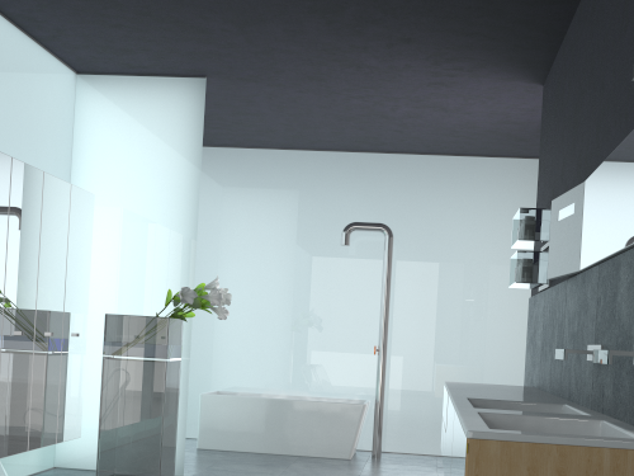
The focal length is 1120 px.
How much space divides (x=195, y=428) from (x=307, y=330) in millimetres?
1916

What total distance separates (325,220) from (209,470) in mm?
4321

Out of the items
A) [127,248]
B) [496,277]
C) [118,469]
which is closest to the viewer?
[118,469]

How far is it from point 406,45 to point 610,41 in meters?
3.10

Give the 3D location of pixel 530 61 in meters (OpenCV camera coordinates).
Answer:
(1.78, -1.46, 9.60)

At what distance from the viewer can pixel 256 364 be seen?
1429 cm

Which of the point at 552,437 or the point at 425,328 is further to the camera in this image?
the point at 425,328

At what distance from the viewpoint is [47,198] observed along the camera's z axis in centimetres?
901

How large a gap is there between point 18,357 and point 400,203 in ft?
22.5

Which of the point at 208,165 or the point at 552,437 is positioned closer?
the point at 552,437

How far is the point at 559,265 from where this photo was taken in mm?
7251

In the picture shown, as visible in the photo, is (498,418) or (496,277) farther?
(496,277)

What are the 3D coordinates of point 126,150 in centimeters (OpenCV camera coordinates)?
(-182, -83, 1076)

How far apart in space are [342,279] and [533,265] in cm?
576

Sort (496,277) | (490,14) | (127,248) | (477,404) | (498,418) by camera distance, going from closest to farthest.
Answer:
(498,418) → (477,404) → (490,14) → (127,248) → (496,277)

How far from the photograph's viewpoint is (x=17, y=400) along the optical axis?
8.44 m

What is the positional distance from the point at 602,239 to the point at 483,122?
6.49 metres

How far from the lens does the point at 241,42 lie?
9.48 metres

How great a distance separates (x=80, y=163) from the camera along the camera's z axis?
35.4ft

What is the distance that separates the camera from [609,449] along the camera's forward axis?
3.83m

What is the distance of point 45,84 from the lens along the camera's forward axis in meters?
10.0

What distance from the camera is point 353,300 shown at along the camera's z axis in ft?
46.8

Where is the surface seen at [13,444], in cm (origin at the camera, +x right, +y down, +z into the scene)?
(-231, 157, 838)
